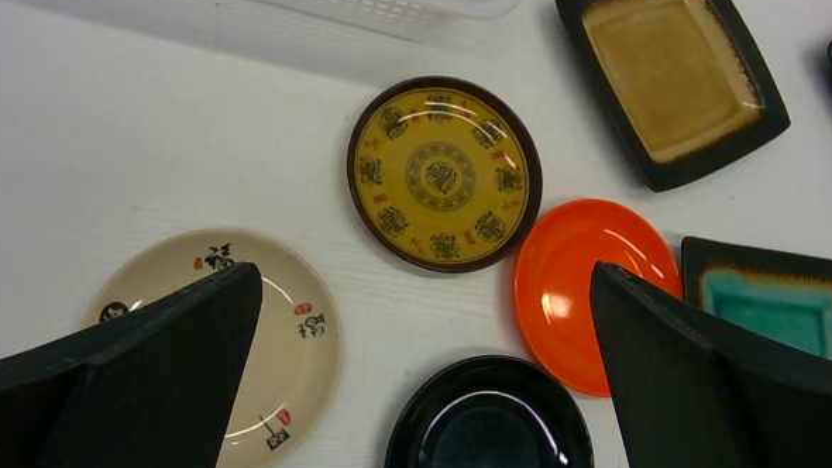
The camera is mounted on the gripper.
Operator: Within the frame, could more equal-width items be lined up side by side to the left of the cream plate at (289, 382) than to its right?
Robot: no
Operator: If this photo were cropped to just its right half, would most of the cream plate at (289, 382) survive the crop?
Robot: no
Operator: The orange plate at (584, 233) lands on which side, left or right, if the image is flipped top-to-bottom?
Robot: right
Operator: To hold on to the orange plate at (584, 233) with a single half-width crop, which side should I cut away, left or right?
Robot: left
